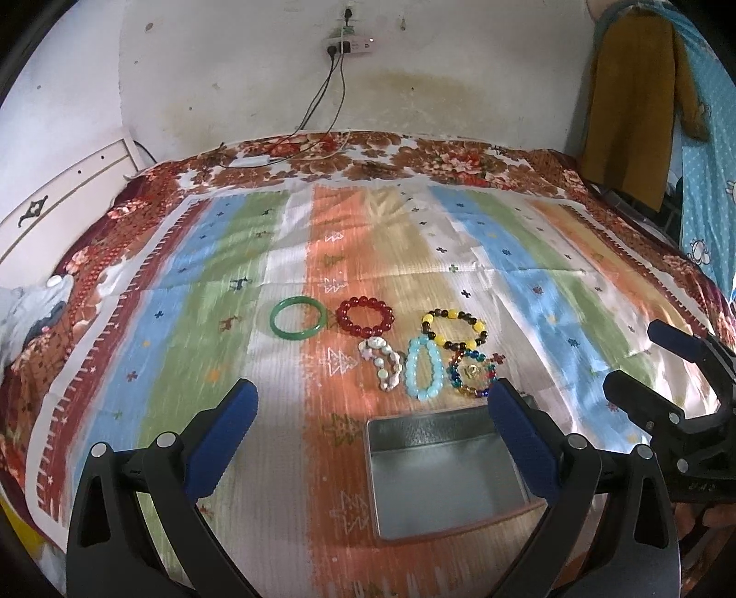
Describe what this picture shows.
Several colourful bracelets and a metallic tray lie on a striped cloth over a bed, with black and blue gripper fingers in the foreground and clothing hanging at the right.
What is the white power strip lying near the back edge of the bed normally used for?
It is used to supply electricity to several plugged-in devices from one outlet.
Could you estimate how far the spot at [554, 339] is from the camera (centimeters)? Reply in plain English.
Roughly 34.2 centimetres from the viewpoint.
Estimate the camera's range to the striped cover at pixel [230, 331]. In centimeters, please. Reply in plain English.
Its depth is about 32.4 centimetres.
